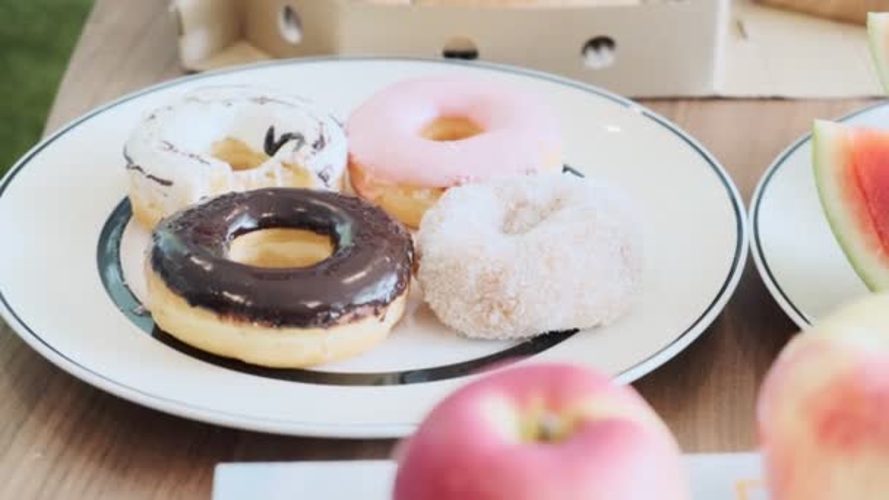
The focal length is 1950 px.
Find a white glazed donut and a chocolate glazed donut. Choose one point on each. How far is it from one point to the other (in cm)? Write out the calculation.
White glazed donut: at (230, 149), depth ≈ 73.9 cm
Chocolate glazed donut: at (278, 294), depth ≈ 62.1 cm
Gap in the image plane ≈ 5.9 cm
Depth gap = 73.9 - 62.1 = 11.8 cm
Total distance = sqrt(gap in the image plane^2 + depth gap^2) = sqrt(5.9^2 + 11.8^2) = 13.2 cm
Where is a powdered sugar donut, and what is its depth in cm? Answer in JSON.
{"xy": [531, 256], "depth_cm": 64.4}
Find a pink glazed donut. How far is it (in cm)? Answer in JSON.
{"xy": [445, 141], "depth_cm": 75.9}
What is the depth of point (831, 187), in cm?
65.0
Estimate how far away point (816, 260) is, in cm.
67.9
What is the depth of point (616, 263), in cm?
65.4
